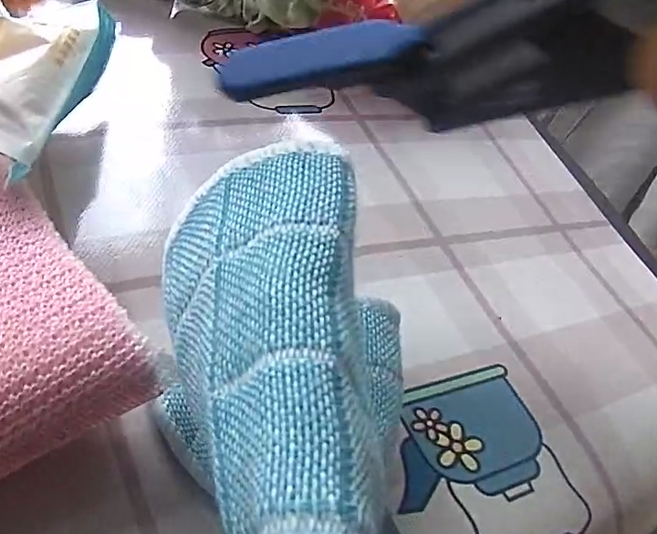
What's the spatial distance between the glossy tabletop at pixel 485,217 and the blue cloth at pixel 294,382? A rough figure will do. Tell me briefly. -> Around 8 inches.
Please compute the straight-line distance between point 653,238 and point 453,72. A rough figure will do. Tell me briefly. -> Roughly 37 inches.
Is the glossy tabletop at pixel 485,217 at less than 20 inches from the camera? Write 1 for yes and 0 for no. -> 1
